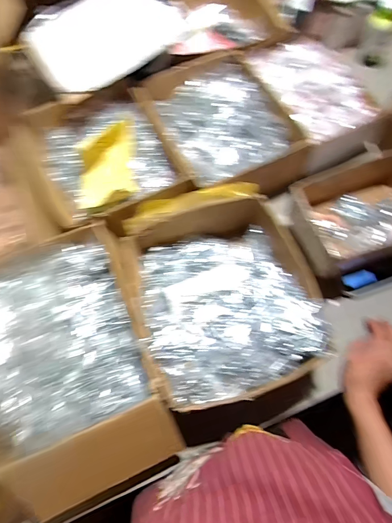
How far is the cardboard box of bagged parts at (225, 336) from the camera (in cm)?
58.5
